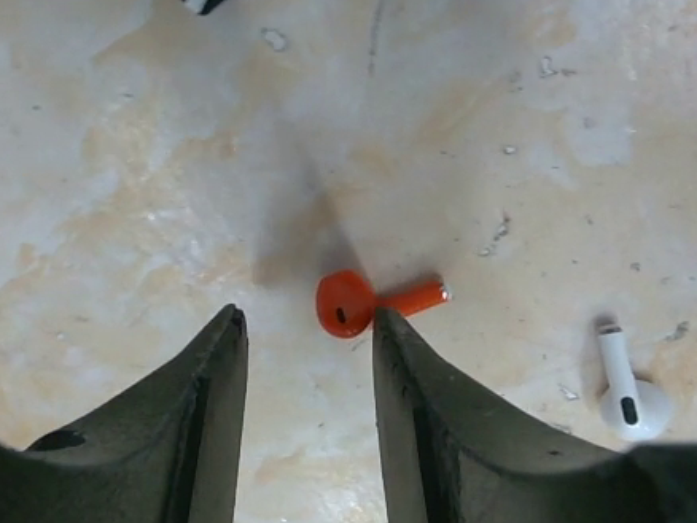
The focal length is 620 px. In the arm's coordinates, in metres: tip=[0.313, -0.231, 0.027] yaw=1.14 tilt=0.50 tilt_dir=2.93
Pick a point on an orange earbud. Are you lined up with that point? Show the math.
Orange earbud: at (347, 299)
Spot straight below the gripper: (315, 307)
Error right in the image ≈ 0.008 m
Error up in the image ≈ 0.004 m
Image right, in the arm's axes = (cos(yaw), sin(yaw)) = (cos(1.14), sin(1.14)) = (0.418, 0.909)
Image up, in the arm's axes = (-sin(yaw), cos(yaw)) = (-0.909, 0.418)
Move = error right × image right + error up × image up = 0.008 × (0.418, 0.909) + 0.004 × (-0.909, 0.418) = (0.000, 0.009) m
Goal = tip + move = (0.313, -0.231) + (0.000, 0.009) = (0.313, -0.222) m
Distance to move = √(0.000² + 0.009²) = 0.009 m
Lined up (within 0.02 m)? 0.009 < 0.02, so yes
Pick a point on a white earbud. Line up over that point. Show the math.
White earbud: at (637, 406)
Spot straight below the gripper: (315, 307)
Error right in the image ≈ 0.080 m
Error up in the image ≈ -0.021 m
Image right, in the arm's axes = (cos(yaw), sin(yaw)) = (cos(1.14), sin(1.14)) = (0.418, 0.909)
Image up, in the arm's axes = (-sin(yaw), cos(yaw)) = (-0.909, 0.418)
Move = error right × image right + error up × image up = 0.080 × (0.418, 0.909) + (-0.021) × (-0.909, 0.418) = (0.053, 0.064) m
Goal = tip + move = (0.313, -0.231) + (0.053, 0.064) = (0.366, -0.167) m
Distance to move = √(0.053² + 0.064²) = 0.083 m
Lined up to begin with (within 0.02 m)? 0.083 ≥ 0.02, so no
